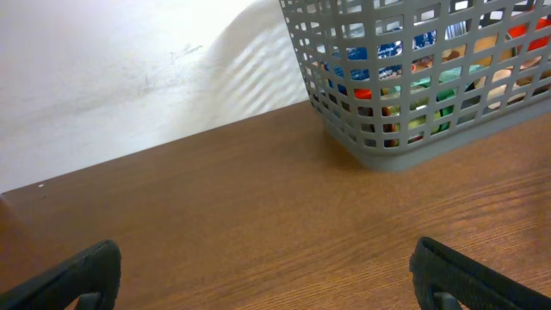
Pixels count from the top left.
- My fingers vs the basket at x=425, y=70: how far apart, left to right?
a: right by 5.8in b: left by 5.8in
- a
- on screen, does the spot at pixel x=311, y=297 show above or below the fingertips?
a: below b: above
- a
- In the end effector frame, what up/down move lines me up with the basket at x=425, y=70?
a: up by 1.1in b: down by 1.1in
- a
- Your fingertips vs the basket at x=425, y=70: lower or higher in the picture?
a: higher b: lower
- b
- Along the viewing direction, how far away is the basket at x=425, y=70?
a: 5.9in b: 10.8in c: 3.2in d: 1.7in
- b
